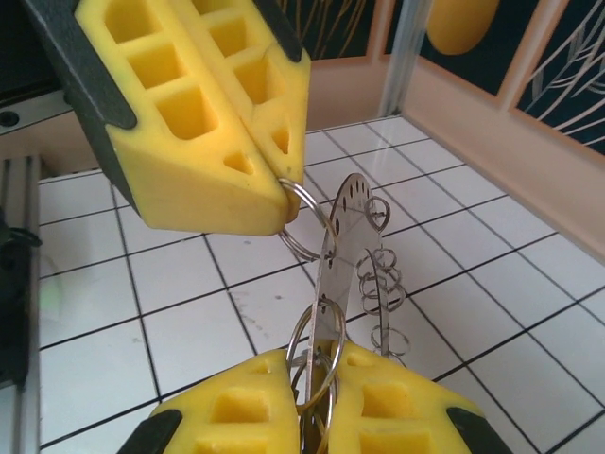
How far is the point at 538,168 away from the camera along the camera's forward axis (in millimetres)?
627

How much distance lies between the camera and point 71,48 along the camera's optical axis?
0.071m

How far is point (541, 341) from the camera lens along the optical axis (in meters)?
0.430

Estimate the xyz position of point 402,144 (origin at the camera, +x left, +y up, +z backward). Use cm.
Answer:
(-19.8, 17.2, -73.8)

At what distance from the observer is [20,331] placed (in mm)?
381

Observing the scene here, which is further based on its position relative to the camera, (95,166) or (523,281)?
(95,166)

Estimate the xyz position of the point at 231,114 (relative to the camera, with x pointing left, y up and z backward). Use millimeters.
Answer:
(15, 25, -81)

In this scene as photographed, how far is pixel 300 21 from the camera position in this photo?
0.674 metres

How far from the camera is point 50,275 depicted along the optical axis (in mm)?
444

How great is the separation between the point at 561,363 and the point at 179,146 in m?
0.488

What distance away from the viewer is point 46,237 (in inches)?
19.17

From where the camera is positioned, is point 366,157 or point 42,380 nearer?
point 42,380

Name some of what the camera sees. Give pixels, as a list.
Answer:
- keyring (304, 218)

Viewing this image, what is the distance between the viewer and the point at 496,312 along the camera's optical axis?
455 millimetres

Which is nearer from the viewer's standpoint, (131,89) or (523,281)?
(131,89)

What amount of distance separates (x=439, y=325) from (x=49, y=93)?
42.8 centimetres

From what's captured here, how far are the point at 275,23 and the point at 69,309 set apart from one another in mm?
432
